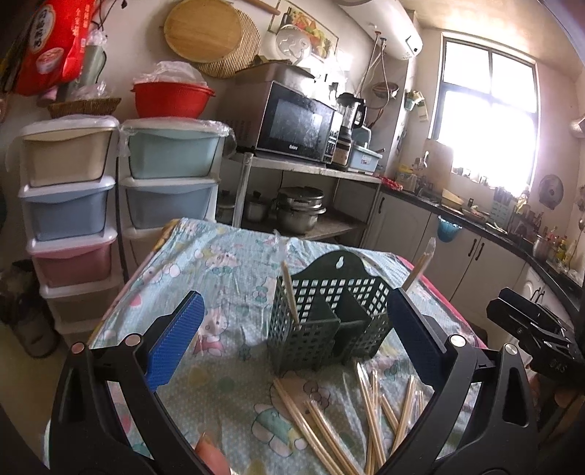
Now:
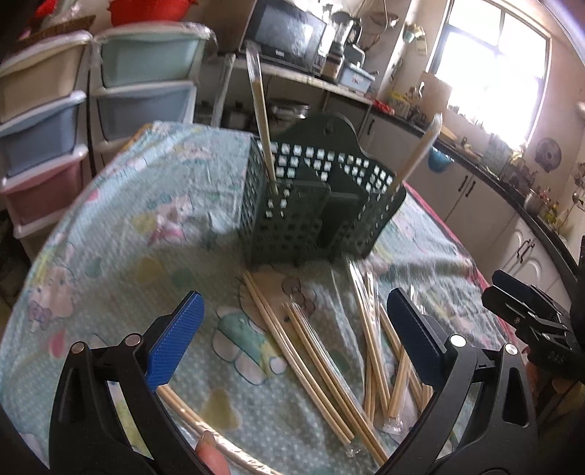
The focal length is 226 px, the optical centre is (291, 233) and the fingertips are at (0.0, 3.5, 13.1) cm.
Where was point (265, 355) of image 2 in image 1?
[291, 437]
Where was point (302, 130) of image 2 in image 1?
[318, 266]
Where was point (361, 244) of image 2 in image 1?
[368, 347]
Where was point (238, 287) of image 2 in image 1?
[269, 389]
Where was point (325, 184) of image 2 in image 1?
[336, 317]
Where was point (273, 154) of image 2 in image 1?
[295, 288]
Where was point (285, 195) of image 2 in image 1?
[306, 330]
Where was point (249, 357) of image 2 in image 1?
[279, 439]
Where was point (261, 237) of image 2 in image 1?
[288, 354]
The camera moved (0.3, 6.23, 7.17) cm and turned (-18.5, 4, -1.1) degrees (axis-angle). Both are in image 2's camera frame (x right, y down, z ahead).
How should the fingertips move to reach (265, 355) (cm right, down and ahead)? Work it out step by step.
Same point in image 1: (291, 437)
Lens distortion: too large to triangulate
Estimated depth ≈ 17.0 cm
Right of the camera ≈ -2.2 cm
Down from the camera ≈ 10.3 cm
Offset = (right, down, depth) - fingertips = (-2.2, 10.3, 17.0) - (0.0, 3.5, 13.1) = (-2.2, 6.8, 3.9) cm
Would the fingertips close on that exact spot? no
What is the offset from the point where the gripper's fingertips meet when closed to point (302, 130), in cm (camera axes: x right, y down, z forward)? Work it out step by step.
Same point in image 1: (318, 266)
Lens distortion: too large to triangulate
Estimated depth ≈ 22.9 cm
Right of the camera ≈ 1.1 cm
Down from the camera ≈ -11.2 cm
Offset = (right, down, depth) - fingertips = (1.1, -11.2, 22.9) - (0.0, 3.5, 13.1) = (1.1, -14.7, 9.8) cm
Would the fingertips close on that exact spot? no
